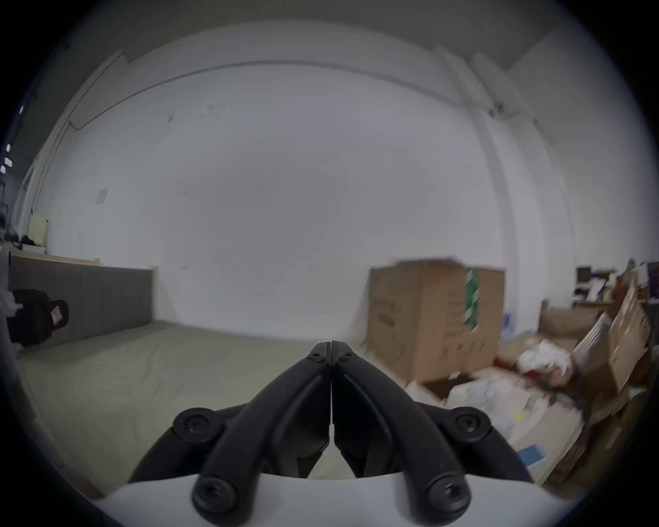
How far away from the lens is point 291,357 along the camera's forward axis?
0.943 m

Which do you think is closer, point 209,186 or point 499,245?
point 209,186

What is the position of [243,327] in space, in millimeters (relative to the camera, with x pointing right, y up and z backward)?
(-537, -397, -1106)

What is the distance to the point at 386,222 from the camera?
4.437 feet

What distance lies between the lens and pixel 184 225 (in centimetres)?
108.1

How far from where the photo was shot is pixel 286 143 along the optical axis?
128.2 cm

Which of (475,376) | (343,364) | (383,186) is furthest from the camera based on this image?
(383,186)

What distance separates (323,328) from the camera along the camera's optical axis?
1205 millimetres

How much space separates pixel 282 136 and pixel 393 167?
3.014 feet

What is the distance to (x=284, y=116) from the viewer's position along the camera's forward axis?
1.305 meters

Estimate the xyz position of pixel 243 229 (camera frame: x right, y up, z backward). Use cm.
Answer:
(-55.7, 22.2, -116.7)

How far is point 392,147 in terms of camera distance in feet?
4.708

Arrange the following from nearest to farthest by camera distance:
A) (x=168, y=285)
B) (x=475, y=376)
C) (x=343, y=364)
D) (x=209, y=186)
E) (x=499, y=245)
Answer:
1. (x=343, y=364)
2. (x=475, y=376)
3. (x=168, y=285)
4. (x=209, y=186)
5. (x=499, y=245)

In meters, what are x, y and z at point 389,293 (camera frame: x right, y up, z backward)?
(0.265, -0.133, -0.826)

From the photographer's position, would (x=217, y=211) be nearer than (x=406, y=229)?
Yes

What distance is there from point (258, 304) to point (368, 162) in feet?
4.284

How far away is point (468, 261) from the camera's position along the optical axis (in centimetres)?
145.8

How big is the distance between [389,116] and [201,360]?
230.9 centimetres

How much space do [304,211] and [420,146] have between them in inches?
50.83

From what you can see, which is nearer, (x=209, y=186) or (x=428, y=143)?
(x=209, y=186)

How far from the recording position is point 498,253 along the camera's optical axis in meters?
1.537

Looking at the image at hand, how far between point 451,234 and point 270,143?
1641 mm

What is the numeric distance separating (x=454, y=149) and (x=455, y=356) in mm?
1966
